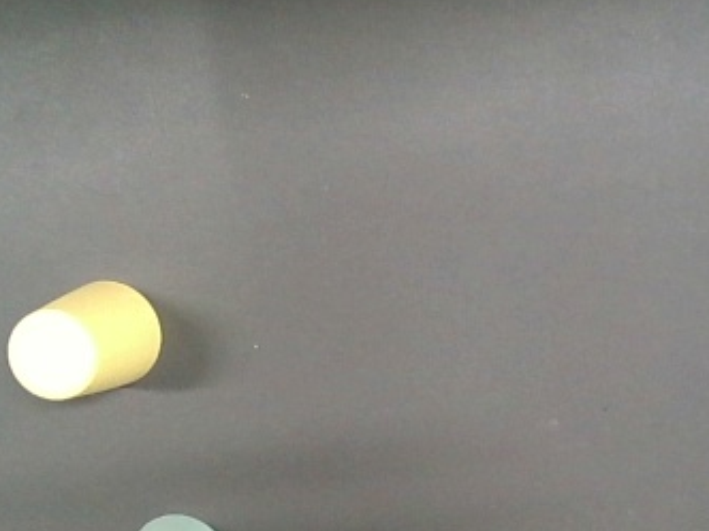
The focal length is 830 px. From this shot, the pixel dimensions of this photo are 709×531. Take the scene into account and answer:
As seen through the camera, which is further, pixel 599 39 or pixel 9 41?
pixel 9 41

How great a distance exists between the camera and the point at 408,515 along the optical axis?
588 millimetres

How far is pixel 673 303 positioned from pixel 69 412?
439mm

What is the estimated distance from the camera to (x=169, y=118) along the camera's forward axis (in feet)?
1.92

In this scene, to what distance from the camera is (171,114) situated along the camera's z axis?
1.919ft

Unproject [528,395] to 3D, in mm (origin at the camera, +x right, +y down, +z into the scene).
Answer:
(123, 92, 569)

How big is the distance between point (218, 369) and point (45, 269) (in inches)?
5.55

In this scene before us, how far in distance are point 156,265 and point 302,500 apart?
0.648 feet

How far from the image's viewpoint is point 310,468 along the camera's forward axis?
0.59 metres

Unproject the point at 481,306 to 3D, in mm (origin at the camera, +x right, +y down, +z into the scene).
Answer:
(89, 29, 568)

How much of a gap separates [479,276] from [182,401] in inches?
9.11

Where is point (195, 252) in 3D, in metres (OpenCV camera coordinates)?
(-0.110, -0.008, 0.591)

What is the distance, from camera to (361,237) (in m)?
0.57

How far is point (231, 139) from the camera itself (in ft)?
1.91

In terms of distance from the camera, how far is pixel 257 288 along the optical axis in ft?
1.93

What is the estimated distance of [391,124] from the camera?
0.57 m

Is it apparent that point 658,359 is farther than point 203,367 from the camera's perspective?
No

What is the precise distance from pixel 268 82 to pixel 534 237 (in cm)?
20.8

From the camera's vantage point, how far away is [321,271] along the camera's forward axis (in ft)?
1.91

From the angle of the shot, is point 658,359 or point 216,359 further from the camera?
point 216,359

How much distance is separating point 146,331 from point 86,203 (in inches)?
3.89
